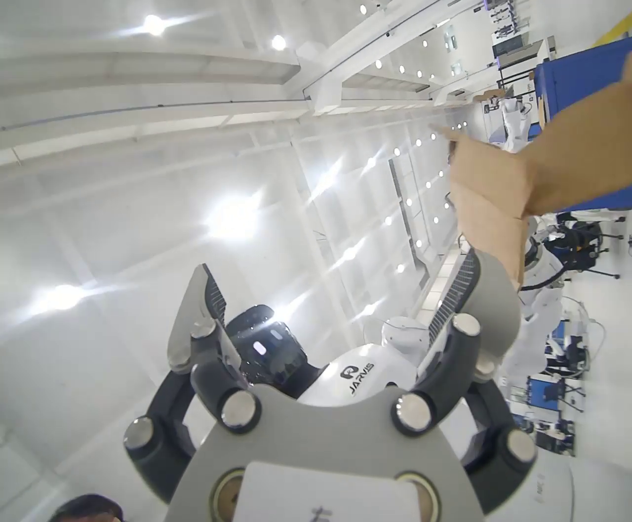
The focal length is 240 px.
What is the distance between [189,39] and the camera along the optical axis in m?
2.682

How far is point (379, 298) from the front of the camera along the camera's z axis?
5124 millimetres

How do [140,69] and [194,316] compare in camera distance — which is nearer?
[194,316]

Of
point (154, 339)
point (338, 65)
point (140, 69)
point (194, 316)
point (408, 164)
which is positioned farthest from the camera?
point (408, 164)

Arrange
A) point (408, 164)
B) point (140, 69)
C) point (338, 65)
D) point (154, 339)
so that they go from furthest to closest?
point (408, 164) → point (338, 65) → point (154, 339) → point (140, 69)

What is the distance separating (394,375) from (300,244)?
3752 mm

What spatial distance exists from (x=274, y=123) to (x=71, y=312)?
385.2 cm

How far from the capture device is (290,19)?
360.7 centimetres

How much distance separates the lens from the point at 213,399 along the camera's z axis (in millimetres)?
64

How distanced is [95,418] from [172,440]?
13.831 ft

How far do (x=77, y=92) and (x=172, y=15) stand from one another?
1390 mm

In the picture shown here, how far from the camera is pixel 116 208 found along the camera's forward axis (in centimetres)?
277.2

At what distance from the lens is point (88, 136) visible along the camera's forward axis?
2.281 m

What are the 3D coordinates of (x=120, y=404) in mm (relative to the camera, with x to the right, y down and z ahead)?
(-2542, 1928, 2735)

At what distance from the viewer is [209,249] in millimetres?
3364

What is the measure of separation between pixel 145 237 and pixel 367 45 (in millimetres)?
4320

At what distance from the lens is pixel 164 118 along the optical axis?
2.670 metres

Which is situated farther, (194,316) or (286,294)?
(286,294)

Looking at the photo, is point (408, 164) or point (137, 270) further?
point (408, 164)

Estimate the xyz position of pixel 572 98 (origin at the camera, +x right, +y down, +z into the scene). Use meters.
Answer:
(0.990, -0.607, 0.865)

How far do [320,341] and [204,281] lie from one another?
441.6 centimetres

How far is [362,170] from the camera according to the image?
5.024 meters

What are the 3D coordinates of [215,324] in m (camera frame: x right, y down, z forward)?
(-0.039, 0.027, 0.086)
